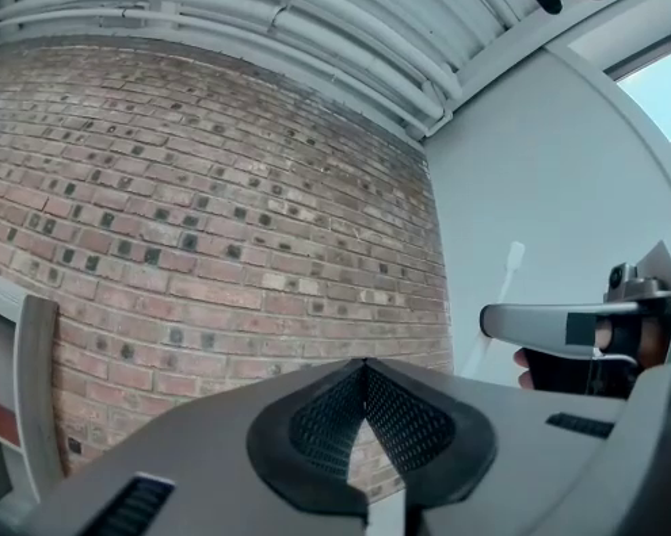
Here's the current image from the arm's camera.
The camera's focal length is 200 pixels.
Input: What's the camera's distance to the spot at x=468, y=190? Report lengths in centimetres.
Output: 90.0 cm.
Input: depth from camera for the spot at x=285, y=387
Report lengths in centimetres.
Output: The spot at x=285, y=387 sits about 7.5 cm away.
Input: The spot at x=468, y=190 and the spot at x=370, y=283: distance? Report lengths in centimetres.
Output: About 76.4 cm apart.
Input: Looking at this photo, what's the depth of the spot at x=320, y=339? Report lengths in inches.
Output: Looks like 22.1 in.
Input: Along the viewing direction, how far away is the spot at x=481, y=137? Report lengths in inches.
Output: It's about 33.7 in away.
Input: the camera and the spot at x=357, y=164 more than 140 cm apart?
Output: Nope
